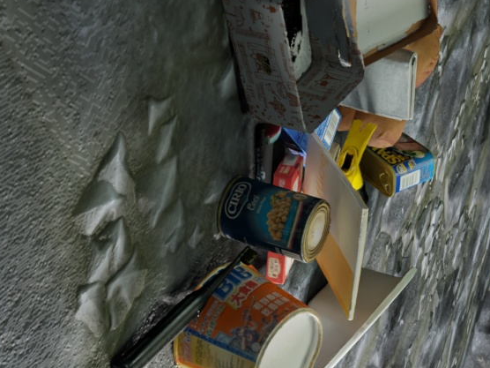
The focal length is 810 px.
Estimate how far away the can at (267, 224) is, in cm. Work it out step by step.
Endpoints: (219, 201), (328, 233)
True size ~ 13.0 cm
Size in the image = sqrt((328 - 219)**2 + (233 - 201)**2) = 114 px
Distance from the camera = focal length * true size / size in the image = 810 * 13.0 / 114 = 92.4 cm
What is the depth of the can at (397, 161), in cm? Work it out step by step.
Endpoints: (362, 177), (429, 150)
True size ~ 11.2 cm
Size in the image = sqrt((429 - 362)**2 + (177 - 150)**2) = 72 px
Distance from the camera = focal length * true size / size in the image = 810 * 11.2 / 72 = 126.0 cm
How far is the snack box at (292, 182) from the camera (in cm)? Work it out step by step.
Endpoints: (290, 152), (275, 283)
True size ~ 16.9 cm
Size in the image = sqrt((290 - 275)**2 + (283 - 152)**2) = 132 px
Distance from the camera = focal length * true size / size in the image = 810 * 16.9 / 132 = 103.7 cm
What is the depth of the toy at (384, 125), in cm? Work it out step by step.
Endpoints: (338, 126), (441, 34)
True size ~ 19.4 cm
Size in the image = sqrt((441 - 338)**2 + (126 - 34)**2) = 138 px
Distance from the camera = focal length * true size / size in the image = 810 * 19.4 / 138 = 113.9 cm
